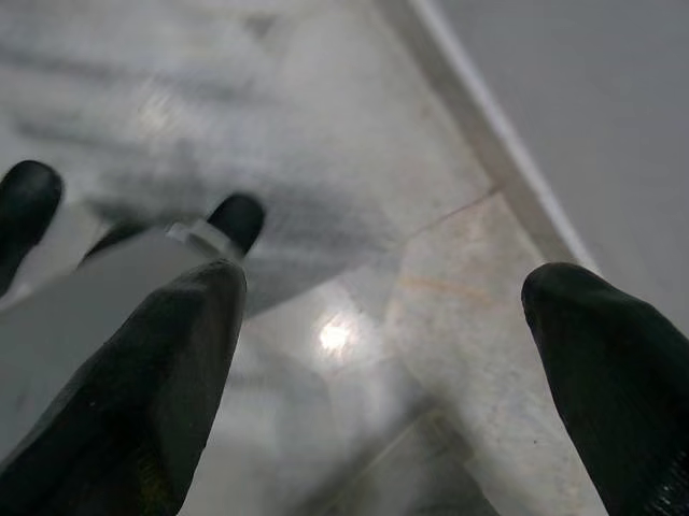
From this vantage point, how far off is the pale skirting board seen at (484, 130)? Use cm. 60.8
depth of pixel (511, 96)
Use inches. 20.9
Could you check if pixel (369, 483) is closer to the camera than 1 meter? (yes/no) yes
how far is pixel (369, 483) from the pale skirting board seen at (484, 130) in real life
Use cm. 56.9
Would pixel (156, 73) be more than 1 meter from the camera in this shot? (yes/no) no
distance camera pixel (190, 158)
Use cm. 59.7
